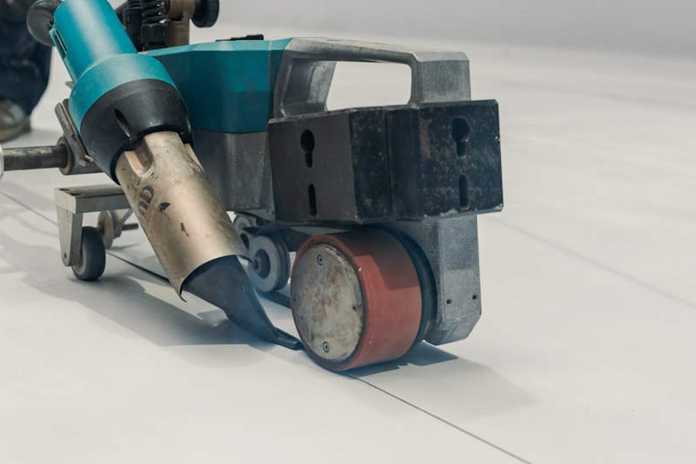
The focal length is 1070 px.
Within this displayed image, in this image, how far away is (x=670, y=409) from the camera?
87 cm

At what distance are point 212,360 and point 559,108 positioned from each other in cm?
197

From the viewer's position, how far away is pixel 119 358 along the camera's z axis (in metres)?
0.90

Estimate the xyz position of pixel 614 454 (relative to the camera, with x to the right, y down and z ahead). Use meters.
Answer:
(0.19, 0.16, 0.77)

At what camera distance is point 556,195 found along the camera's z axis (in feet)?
5.54

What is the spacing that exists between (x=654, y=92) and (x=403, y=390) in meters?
2.49

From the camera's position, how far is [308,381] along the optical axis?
0.87m

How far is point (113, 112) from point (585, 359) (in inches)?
18.7

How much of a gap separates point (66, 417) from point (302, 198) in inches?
10.2

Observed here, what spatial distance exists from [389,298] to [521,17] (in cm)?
406

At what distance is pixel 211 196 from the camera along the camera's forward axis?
892 millimetres

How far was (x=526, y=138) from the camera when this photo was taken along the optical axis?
2222 mm

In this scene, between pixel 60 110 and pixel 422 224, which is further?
pixel 60 110

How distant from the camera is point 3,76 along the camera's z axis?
1.92m

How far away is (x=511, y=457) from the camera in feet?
2.47

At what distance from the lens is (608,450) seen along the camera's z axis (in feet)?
2.55

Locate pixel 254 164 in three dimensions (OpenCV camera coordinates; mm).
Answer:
(-84, -60, 947)

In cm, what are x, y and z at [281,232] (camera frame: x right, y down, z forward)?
(-6, 0, 104)

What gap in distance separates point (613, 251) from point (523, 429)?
2.00 feet

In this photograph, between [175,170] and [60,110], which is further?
[60,110]
